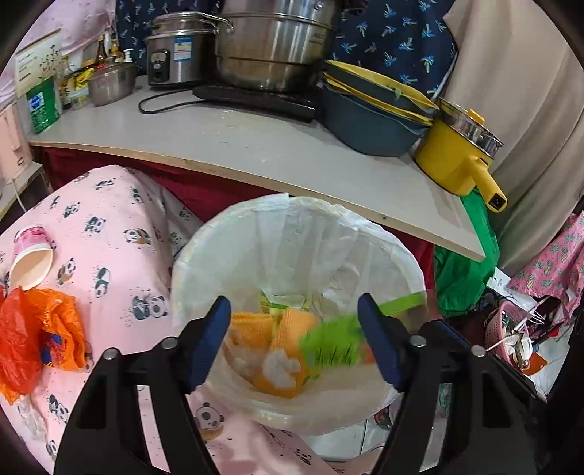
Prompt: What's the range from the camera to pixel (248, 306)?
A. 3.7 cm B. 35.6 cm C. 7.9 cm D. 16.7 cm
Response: B

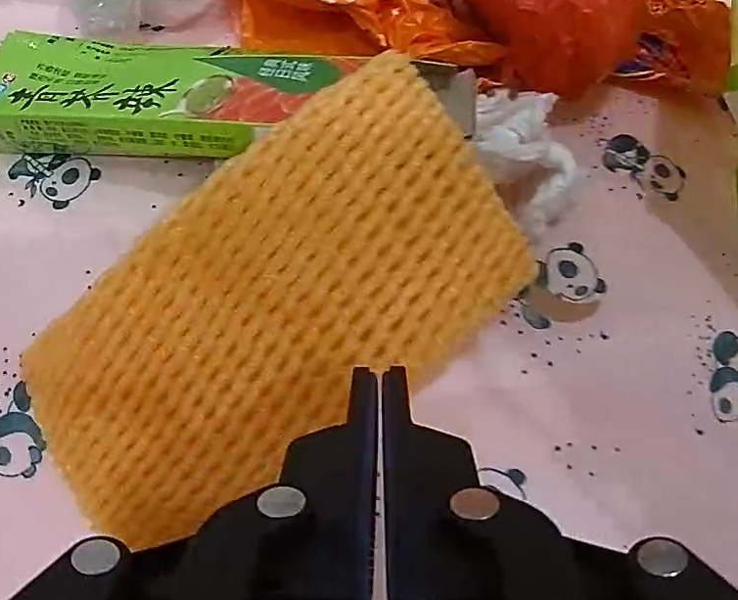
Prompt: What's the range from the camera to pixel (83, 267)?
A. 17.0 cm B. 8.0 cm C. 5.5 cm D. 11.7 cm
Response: A

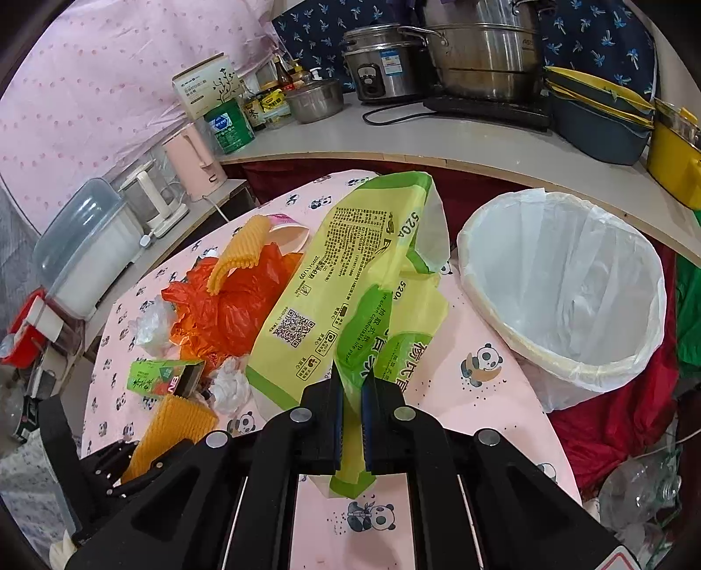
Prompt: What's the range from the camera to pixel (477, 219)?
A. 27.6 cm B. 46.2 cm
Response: A

